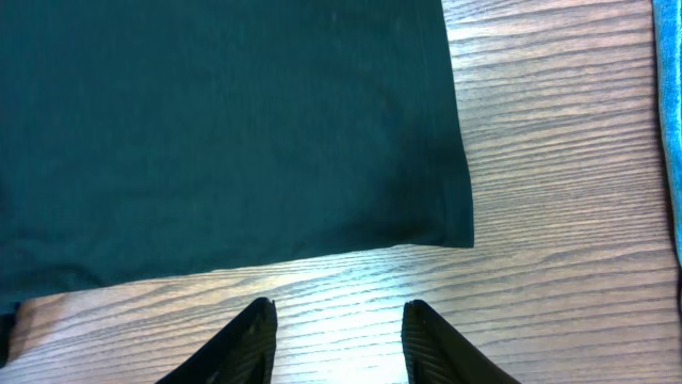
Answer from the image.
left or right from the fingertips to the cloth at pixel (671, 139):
Right.
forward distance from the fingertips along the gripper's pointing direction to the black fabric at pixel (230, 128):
7.2 inches.
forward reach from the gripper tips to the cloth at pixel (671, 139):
5.1 inches.
